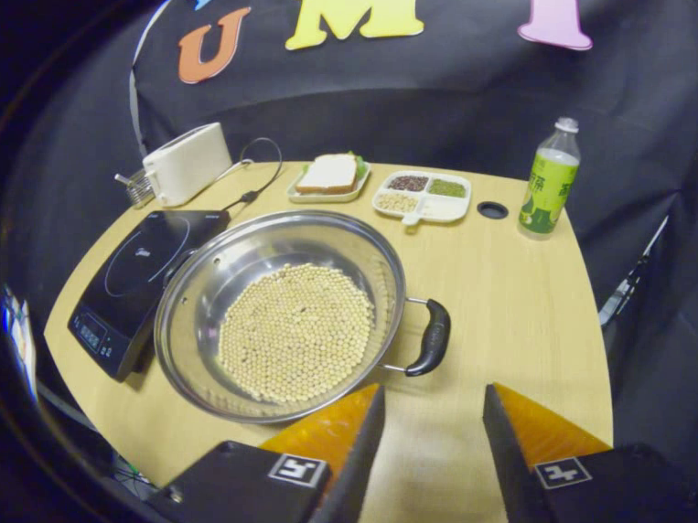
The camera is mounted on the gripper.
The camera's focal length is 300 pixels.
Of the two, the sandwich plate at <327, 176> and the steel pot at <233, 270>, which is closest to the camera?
steel pot
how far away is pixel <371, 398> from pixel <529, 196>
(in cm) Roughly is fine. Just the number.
37
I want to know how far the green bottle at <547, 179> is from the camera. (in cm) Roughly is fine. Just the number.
31
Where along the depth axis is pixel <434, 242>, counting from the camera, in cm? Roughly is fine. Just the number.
40
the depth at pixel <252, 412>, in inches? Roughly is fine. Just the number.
8
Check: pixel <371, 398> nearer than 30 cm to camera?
yes
